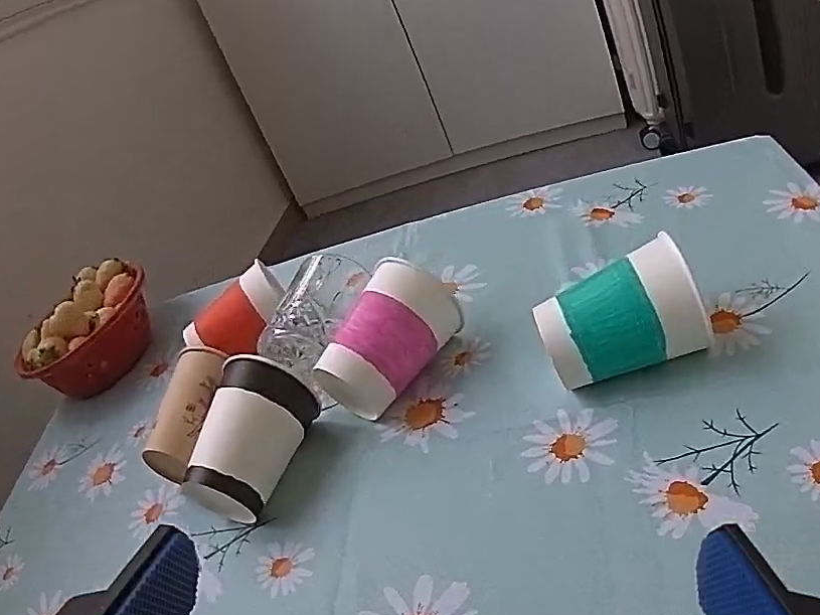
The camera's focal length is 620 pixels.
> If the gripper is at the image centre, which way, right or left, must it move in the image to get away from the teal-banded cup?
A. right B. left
B
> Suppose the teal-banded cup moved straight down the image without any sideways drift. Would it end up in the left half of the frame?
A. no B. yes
A
